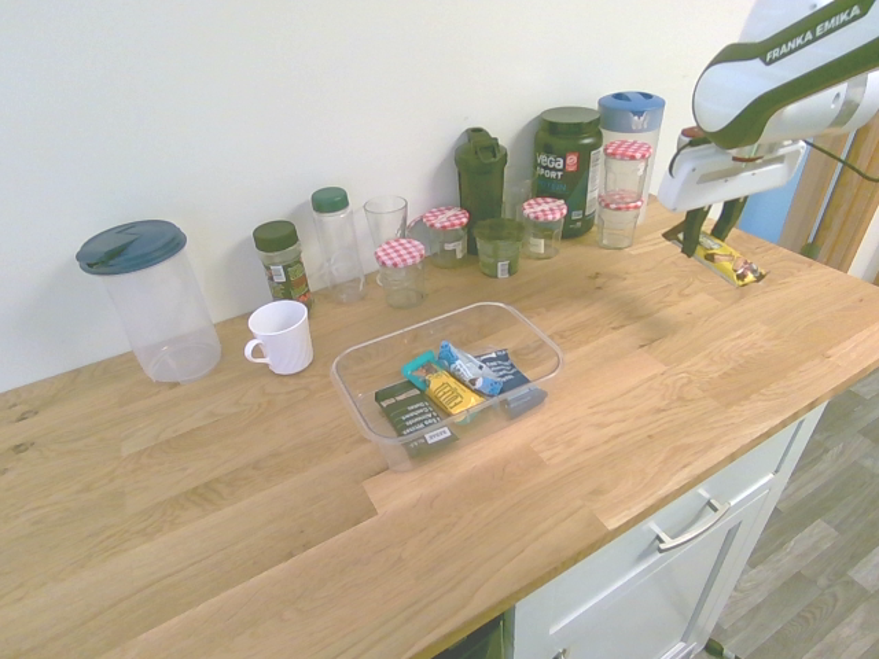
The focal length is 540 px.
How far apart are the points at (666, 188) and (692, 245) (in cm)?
12.3
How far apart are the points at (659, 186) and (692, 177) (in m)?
0.042
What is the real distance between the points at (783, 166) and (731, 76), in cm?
27.4
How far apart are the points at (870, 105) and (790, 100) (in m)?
0.119
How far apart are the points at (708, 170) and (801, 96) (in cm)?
21.7
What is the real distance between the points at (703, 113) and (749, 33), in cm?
13.2
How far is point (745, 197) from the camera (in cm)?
74.2
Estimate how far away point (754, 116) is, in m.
0.504
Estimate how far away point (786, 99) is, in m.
0.471
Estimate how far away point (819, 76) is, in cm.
43.7
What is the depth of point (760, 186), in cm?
72.7
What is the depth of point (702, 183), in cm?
68.8
